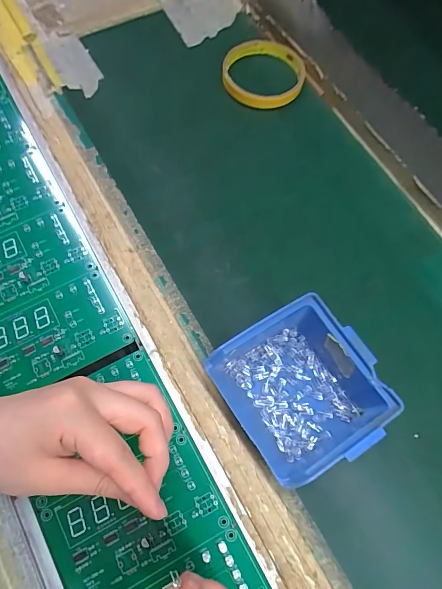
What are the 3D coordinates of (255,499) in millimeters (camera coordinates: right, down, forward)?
(24, 150, 246)

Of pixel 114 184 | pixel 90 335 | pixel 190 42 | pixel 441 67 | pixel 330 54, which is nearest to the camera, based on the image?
pixel 90 335

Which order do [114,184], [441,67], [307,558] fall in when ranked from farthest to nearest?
[441,67] → [114,184] → [307,558]

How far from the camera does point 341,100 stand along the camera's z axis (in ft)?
1.317

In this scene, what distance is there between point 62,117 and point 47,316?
21.4 cm

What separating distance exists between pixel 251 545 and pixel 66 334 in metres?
0.220

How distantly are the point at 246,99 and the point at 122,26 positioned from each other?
18.1 centimetres

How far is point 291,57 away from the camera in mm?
433

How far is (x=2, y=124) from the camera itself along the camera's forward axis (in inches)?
15.97

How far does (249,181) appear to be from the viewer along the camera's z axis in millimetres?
367

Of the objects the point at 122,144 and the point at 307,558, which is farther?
the point at 122,144

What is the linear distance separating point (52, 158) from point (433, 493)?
0.445m

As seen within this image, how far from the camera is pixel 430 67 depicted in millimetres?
1894

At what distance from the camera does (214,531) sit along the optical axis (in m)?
0.243

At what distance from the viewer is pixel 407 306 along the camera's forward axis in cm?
32.4

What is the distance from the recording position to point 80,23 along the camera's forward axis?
1.529 feet

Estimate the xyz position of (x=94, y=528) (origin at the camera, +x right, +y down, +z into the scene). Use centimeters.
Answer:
(-9.3, 17.3, 23.9)

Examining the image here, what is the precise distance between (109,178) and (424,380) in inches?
12.83

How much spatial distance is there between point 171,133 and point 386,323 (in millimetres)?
279

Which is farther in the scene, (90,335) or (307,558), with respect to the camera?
(90,335)

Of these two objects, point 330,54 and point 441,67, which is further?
point 441,67

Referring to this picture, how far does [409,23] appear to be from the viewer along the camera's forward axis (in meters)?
1.679

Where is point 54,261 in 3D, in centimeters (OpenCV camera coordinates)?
(-15.3, -2.7, 33.2)
